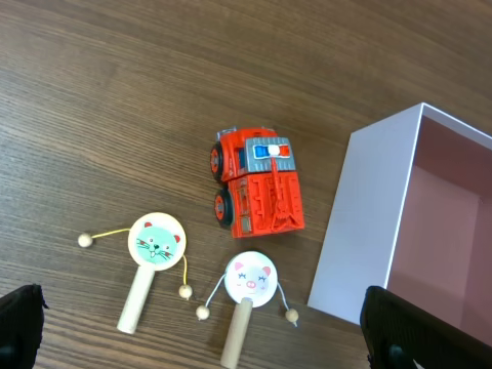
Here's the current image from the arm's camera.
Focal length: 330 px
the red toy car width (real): 65 millimetres.
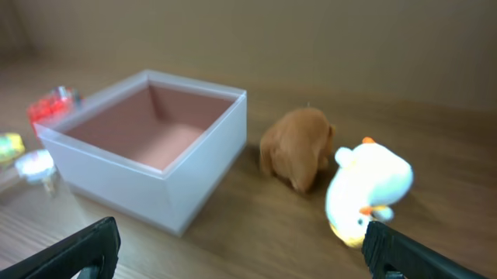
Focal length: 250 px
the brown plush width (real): 94 millimetres.
